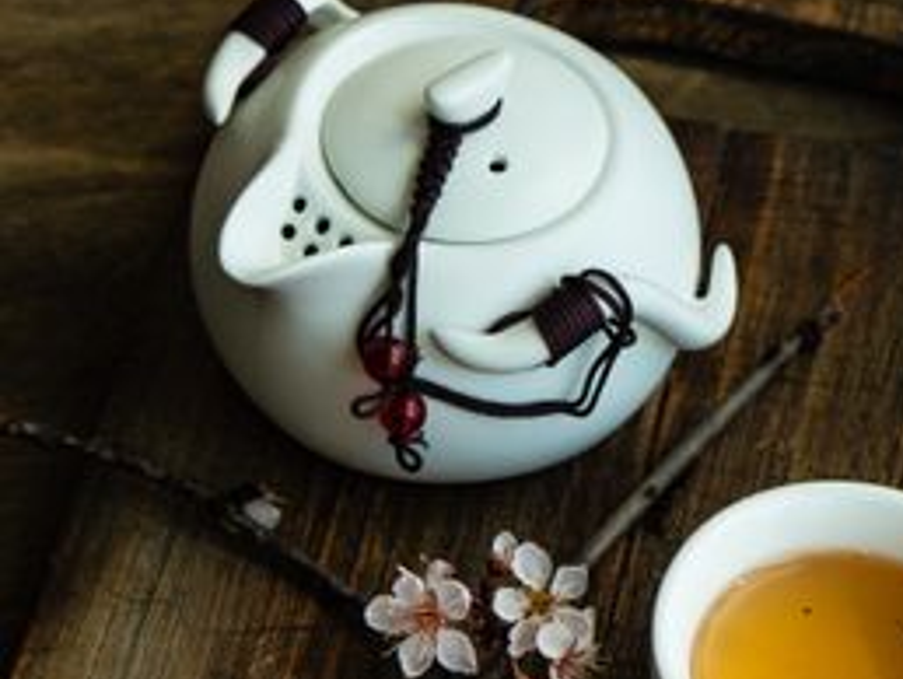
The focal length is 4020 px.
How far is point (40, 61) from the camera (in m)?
1.010
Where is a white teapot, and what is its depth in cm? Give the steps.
Pixel: (439, 236)
Opposite edges: (208, 103), (670, 362)
Size in pixels = sqrt((670 - 208)^2 + (362 - 103)^2) = 530 px
Physical size: about 10.5 cm
Distance = focal length * physical size / size in pixels = 4020 * 10.5 / 530 = 79.6 cm
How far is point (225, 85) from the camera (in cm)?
83.4
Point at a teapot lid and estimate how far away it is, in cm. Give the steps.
Pixel: (488, 159)
Opposite edges: (323, 134), (607, 145)
Size in pixels = sqrt((607 - 323)^2 + (145 - 134)^2) = 284 px
Physical size: about 5.6 cm
Distance = focal length * physical size / size in pixels = 4020 * 5.6 / 284 = 79.3 cm
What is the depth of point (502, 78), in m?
0.787
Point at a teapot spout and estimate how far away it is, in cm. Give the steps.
Pixel: (267, 243)
Opposite edges: (229, 215), (379, 278)
Size in pixels = sqrt((379 - 229)^2 + (278 - 215)^2) = 163 px
Physical size: about 3.2 cm
Distance = focal length * physical size / size in pixels = 4020 * 3.2 / 163 = 78.9 cm
